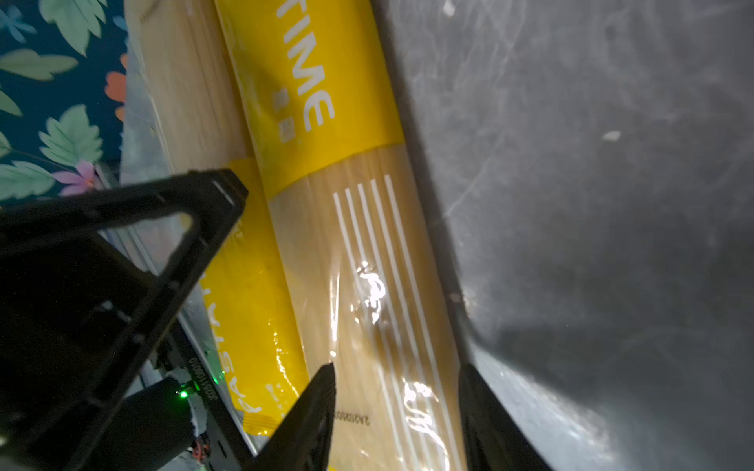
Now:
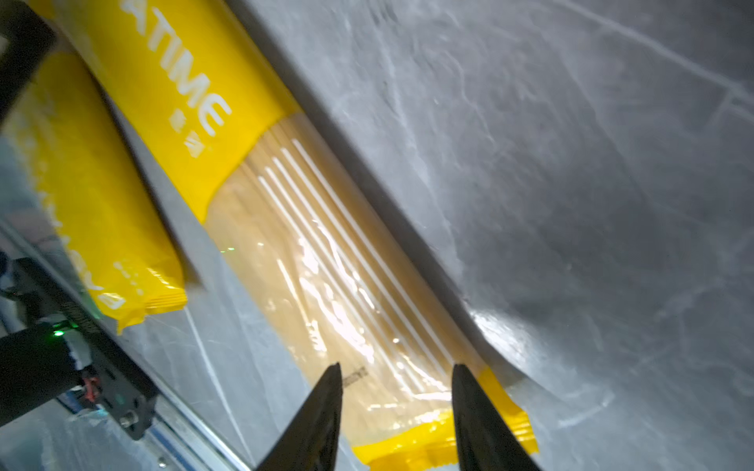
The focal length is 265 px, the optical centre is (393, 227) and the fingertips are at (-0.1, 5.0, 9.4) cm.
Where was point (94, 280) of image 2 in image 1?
[238, 386]
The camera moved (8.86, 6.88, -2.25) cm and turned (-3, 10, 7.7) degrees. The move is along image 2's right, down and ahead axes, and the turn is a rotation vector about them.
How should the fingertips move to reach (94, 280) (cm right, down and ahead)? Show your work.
Same point in image 1: (238, 386)
Lens distortion: small
Without the rotation = (238, 386) rotated by (3, -10, -7.7) degrees = (200, 409)
Parallax in y = 409 - 280 = 129 px
Pixels from centre = 409 - 227 = 182 px
Depth = (focal length * move down - pixels from centre * move ahead) / parallax = (265 * 6.88 - 182 * (-2.25)) / 129 = (1823.2 - (-409.5)) / 129 = 2232.7 / 129 = 17.3 cm
Right of the camera: about -19.7 cm
Down from the camera: about 3.3 cm
From the fingertips = (right, down, depth) - fingertips = (-19.7, 3.3, 17.3) - (-0.1, 5.0, 9.4) = (-19.6, -1.7, 7.9) cm
Is that point where the fingertips would close? no
